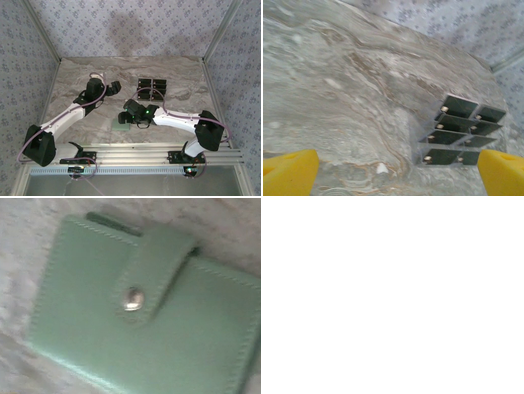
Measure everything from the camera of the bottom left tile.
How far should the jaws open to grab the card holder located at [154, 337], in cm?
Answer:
about 10.7 cm
